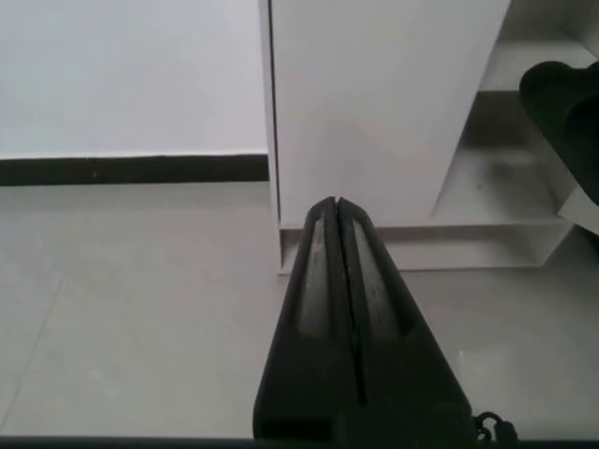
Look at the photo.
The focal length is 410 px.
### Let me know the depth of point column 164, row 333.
Approx. 23.3 inches

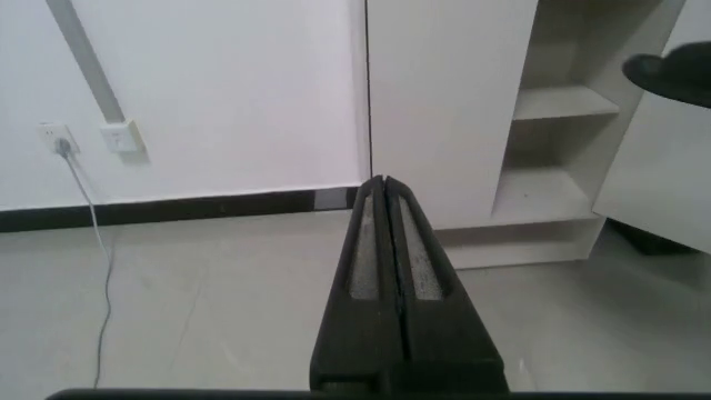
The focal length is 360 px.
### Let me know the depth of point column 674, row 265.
Approx. 28.6 inches

